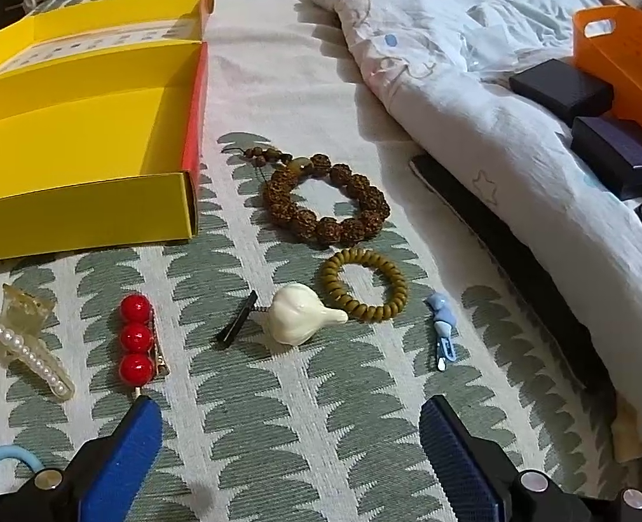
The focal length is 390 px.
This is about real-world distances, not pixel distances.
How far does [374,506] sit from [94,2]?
758 millimetres

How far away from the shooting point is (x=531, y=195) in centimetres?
25.4

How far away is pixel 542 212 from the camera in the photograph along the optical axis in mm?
248

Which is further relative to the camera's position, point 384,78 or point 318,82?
point 318,82

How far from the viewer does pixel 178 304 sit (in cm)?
22.9

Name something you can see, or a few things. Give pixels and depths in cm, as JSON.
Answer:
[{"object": "bedspread", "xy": [297, 463], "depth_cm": 18.7}]

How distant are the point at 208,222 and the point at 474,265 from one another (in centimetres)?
21.1

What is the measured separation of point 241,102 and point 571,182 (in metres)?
0.316

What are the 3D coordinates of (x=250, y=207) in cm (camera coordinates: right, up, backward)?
(-5.1, 3.9, -28.3)

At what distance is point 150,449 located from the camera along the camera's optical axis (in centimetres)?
9.4

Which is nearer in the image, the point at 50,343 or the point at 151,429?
the point at 151,429

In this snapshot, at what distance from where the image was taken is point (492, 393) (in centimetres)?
23.0

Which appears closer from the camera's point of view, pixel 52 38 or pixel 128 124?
pixel 128 124

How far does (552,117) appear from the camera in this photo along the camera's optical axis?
0.954 ft

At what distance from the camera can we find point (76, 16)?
0.472 metres

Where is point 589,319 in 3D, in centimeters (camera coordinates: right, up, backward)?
(18.8, -3.5, -22.6)

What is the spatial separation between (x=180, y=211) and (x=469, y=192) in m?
0.260

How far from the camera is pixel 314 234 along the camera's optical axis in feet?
0.887
